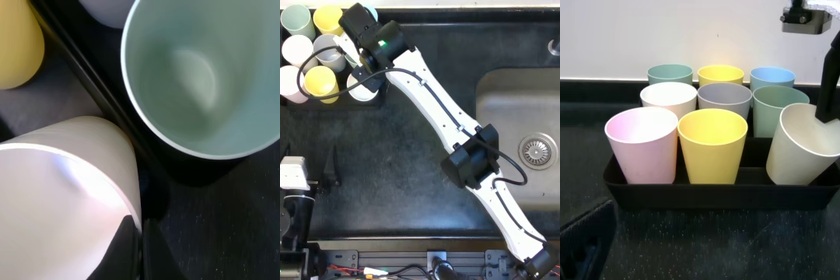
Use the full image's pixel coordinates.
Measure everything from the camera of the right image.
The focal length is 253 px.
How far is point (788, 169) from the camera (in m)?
0.264
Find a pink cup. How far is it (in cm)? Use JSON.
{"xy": [641, 144], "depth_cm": 23.9}
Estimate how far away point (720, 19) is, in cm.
42.2
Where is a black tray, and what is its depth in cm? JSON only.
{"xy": [711, 193], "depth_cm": 26.6}
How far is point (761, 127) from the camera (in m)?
0.349
